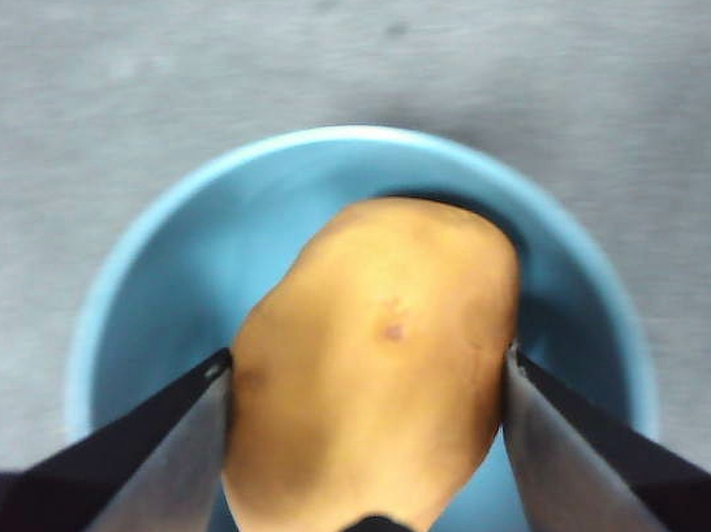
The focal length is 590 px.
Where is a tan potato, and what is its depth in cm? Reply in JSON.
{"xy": [366, 376], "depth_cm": 11.0}
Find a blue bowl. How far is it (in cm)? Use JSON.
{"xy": [176, 289], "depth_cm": 14.8}
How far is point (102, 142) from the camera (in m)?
0.19
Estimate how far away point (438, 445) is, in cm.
11.0
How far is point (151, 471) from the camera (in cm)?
8.7
